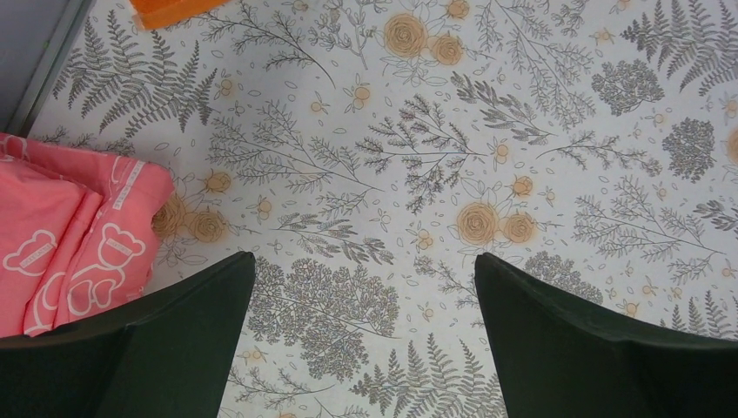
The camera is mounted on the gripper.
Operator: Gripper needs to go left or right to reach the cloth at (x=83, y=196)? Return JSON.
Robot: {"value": "left"}
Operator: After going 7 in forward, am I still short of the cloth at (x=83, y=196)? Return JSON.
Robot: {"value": false}
